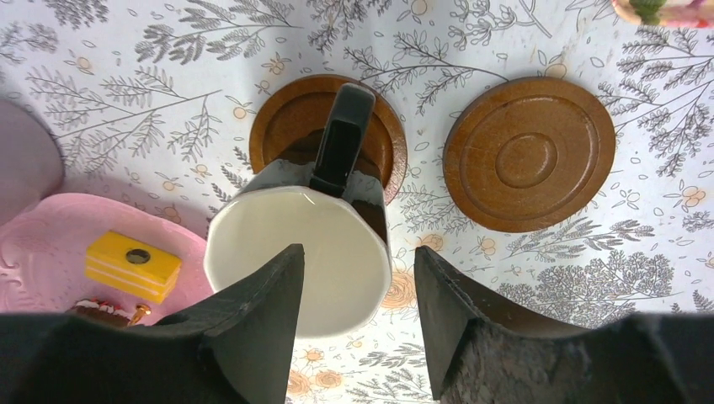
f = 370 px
Prompt: Range to the brown saucer?
Response: 241 mm

Prompt: Is the yellow sweet small enough across to fit a 91 mm opening?
Response: Yes

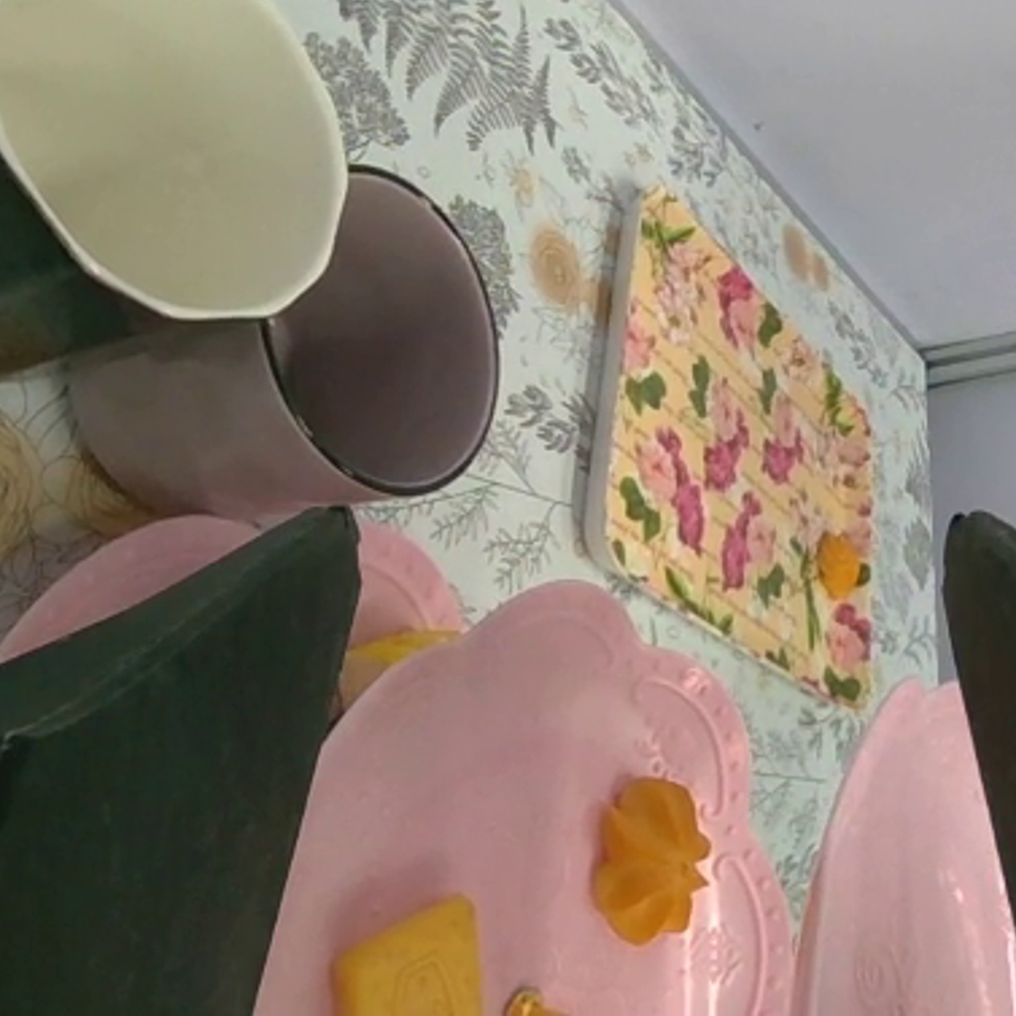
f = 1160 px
Prompt: Range to the orange sweet?
Response: 308 mm

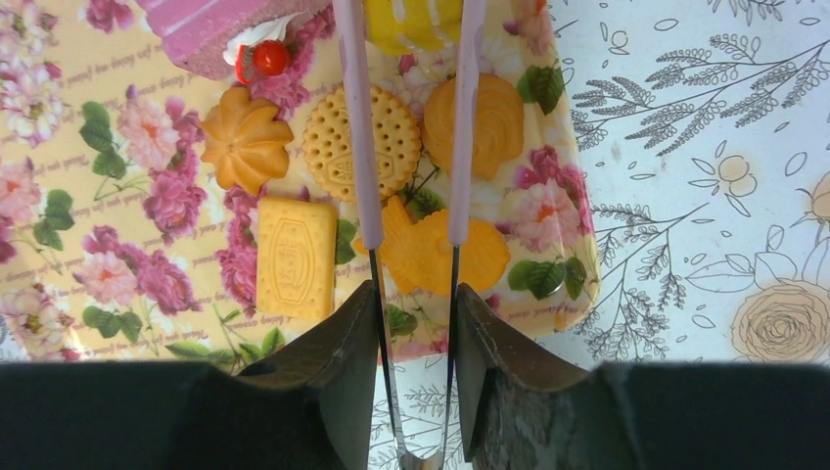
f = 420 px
Prompt: Range to the ridged shell biscuit at (497, 122)?
Response: 159 mm

